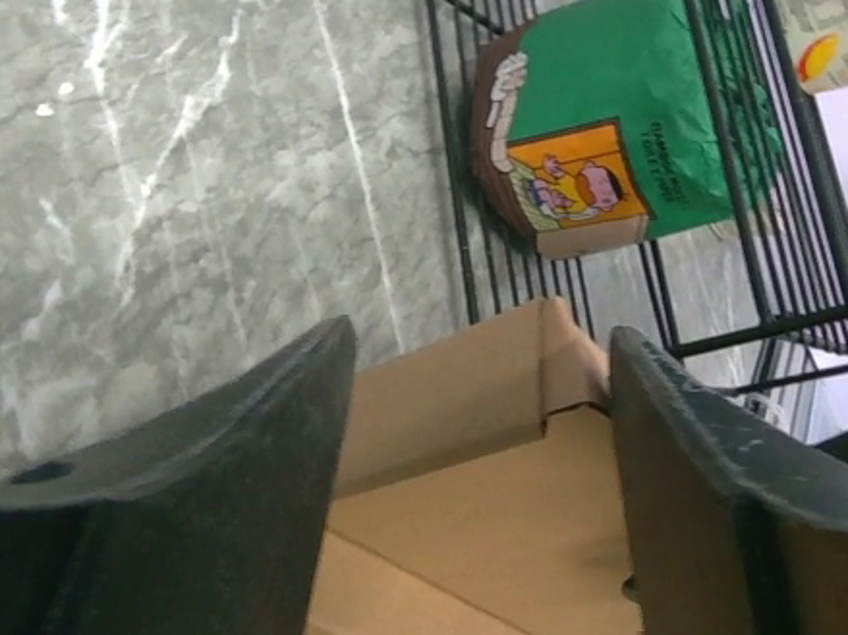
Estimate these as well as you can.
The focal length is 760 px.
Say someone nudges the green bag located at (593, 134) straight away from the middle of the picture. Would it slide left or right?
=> Right.
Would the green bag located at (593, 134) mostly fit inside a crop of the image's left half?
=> No.
